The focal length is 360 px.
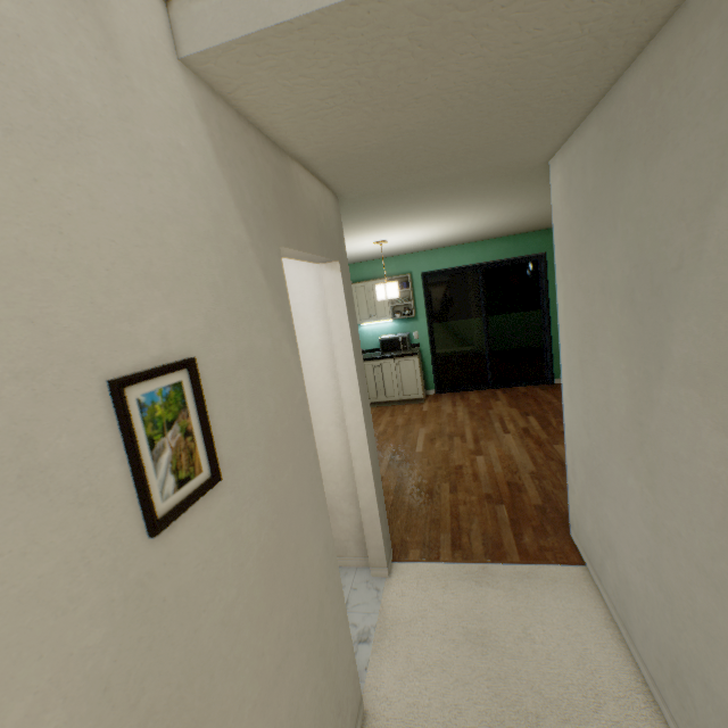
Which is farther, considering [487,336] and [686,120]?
[487,336]

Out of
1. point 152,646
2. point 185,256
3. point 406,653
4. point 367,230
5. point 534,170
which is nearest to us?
point 152,646

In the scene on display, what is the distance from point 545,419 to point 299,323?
378cm

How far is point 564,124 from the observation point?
1656mm

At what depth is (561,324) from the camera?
7.52 ft

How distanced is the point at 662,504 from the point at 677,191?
107 cm

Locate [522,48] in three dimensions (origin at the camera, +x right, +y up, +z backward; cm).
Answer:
(46, 91, -105)

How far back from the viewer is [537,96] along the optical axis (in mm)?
1351

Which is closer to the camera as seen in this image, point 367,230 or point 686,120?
point 686,120

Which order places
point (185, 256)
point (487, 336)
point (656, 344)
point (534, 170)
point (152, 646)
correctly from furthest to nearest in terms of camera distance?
point (487, 336), point (534, 170), point (656, 344), point (185, 256), point (152, 646)

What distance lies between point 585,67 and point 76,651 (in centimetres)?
193

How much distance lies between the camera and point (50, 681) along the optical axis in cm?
49

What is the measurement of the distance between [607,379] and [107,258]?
1.92m

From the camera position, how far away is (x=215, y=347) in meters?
0.91

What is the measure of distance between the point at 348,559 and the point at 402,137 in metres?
2.62

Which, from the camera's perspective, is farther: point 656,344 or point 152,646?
point 656,344

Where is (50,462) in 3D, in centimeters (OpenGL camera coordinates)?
(-45, -14, -52)

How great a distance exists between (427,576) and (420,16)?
2754mm

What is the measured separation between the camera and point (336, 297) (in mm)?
2158

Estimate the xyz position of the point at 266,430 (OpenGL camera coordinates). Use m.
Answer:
(-0.30, -0.20, -1.11)

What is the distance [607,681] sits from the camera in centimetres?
166

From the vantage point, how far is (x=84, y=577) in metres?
0.55

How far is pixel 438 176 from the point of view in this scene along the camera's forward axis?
215cm
